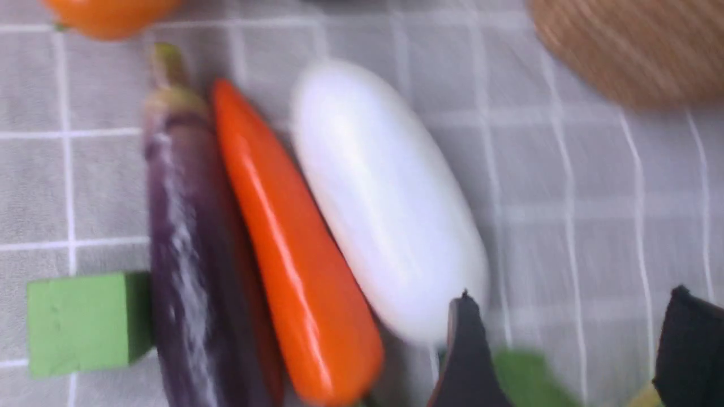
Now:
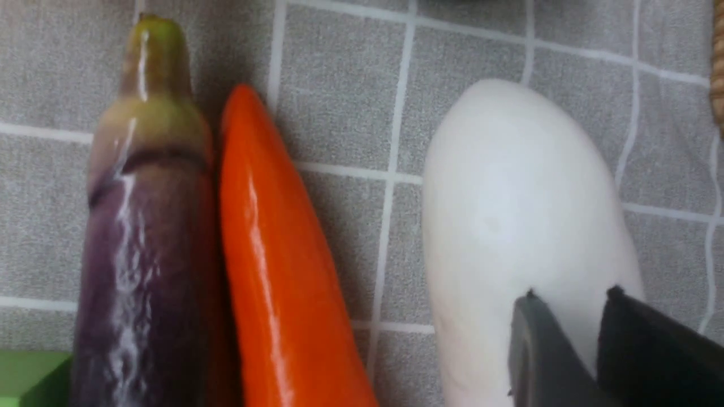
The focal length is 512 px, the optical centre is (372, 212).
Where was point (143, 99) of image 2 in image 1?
[166, 89]
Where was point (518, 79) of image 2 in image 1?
[398, 46]
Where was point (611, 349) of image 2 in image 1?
on the gripper
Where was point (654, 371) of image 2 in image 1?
on the gripper
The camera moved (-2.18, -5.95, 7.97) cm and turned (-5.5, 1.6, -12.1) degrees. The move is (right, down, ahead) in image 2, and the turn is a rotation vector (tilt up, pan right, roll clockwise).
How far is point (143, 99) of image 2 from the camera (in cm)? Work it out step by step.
Same point in image 1: (166, 89)
Lens distortion: small
With the camera's turn undone = (166, 89) rotated by (5.5, -1.6, 12.1) degrees = (179, -10)
Shift in y = -10 - 99 = -109 px
Pixels from centre = -10 - 212 = -222 px
Depth = (focal length * move down - pixels from centre * move ahead) / shift = (512 * (-5.95) - (-222) * 7.97) / (-109) = (-3046.4 - (-1769.34)) / (-109) = -1277.06 / (-109) = 11.7 cm
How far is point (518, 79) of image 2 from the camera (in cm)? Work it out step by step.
Same point in image 1: (398, 46)
Lens distortion: small
With the camera's turn undone = (398, 46) rotated by (5.5, -1.6, 12.1) degrees = (425, -1)
Shift in x = 425 - 518 = -93 px
Pixels from centre = 425 - 372 = 53 px
Depth = (focal length * move right - pixels from centre * move ahead) / shift = (512 * (-2.18) - 53 * 7.97) / (-93) = (-1116.16 - 422.41) / (-93) = -1538.57 / (-93) = 16.5 cm
